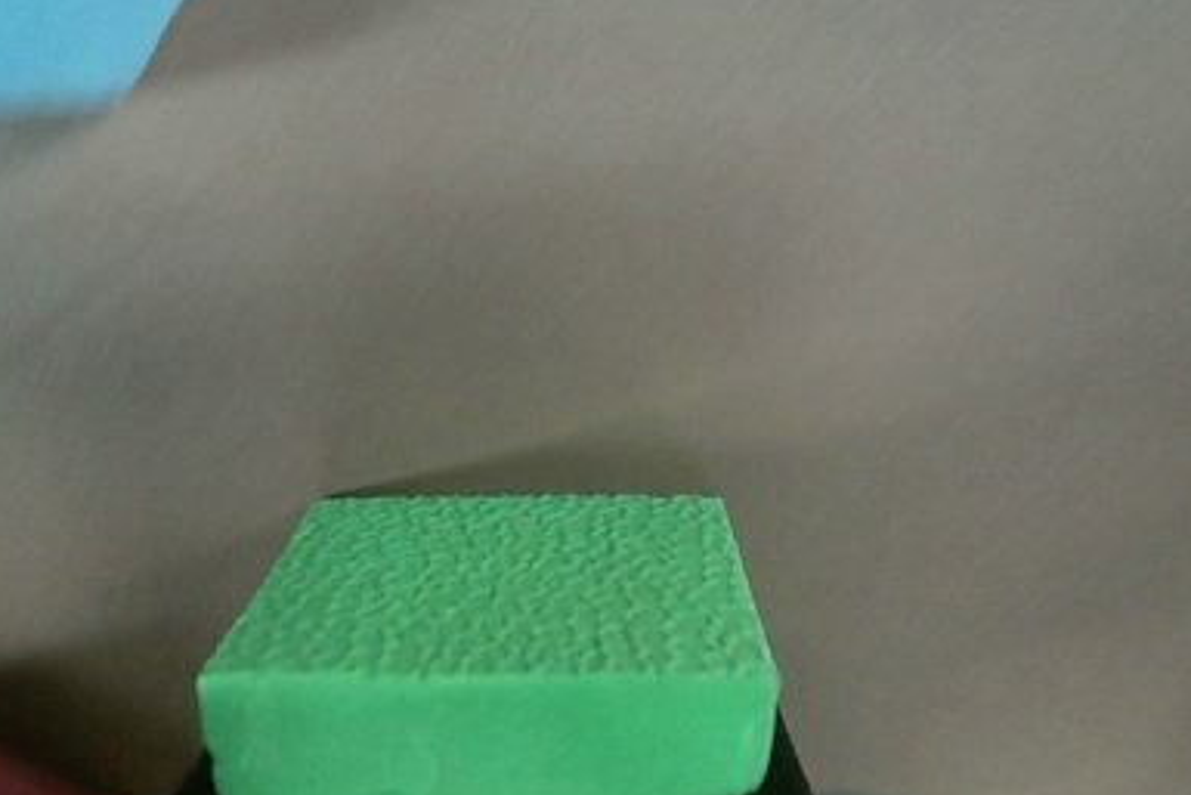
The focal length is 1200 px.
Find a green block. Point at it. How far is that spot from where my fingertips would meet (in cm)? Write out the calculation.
Where the fingertips would meet: at (507, 728), depth ≈ 16.4 cm
Green block: at (493, 713), depth ≈ 11.7 cm
Forward = object depth - fingertip depth = 11.7 - 16.4 = -4.7 cm
Right of the fingertips ≈ 0.2 cm
Down from the fingertips ≈ -1.8 cm
Straight-line distance = √(forward² + right² + down²) = √((-4.7)² + 0.2² + (-1.8)²) = 5.0 cm
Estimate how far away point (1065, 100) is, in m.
0.166
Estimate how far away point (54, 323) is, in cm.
17.2
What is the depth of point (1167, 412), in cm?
17.4
